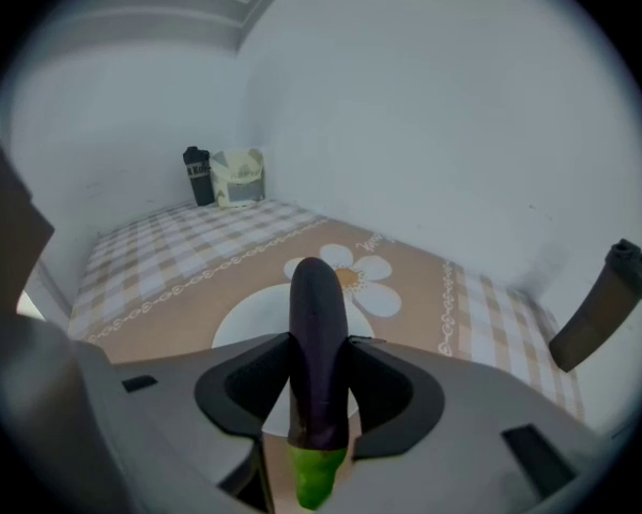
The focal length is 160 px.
Check whether the distance from the camera to the single pale patterned cup seen at x=240, y=177 is below 20 cm. Return a boolean. Answer: false
For this image, is the point at x=392, y=281 less than 50 cm away from the camera? Return a boolean. Answer: true
Need depth of the point at x=440, y=216 from the camera. A rough figure will do. Use a full sentence. Answer: From where the picture was taken, the point at x=440, y=216 is about 30 cm away.
